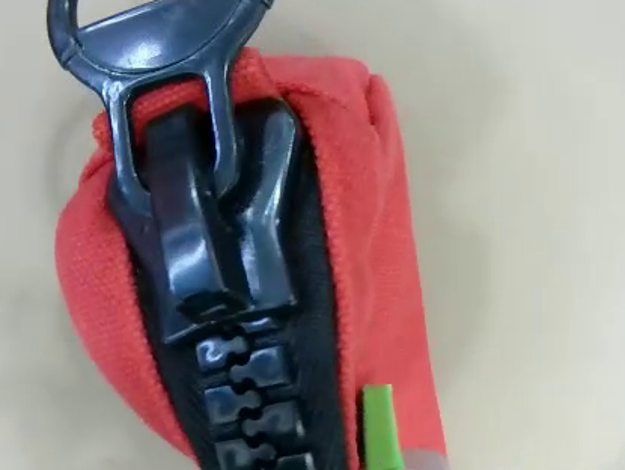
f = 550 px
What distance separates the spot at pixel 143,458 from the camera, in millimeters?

200 millimeters

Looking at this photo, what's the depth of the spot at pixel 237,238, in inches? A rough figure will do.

3 inches

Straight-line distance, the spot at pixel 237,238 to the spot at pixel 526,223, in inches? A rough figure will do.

5 inches

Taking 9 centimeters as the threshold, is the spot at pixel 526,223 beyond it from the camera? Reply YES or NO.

YES

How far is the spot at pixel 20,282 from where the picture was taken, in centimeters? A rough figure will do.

17 centimeters

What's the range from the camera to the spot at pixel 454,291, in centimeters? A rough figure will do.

18 centimeters

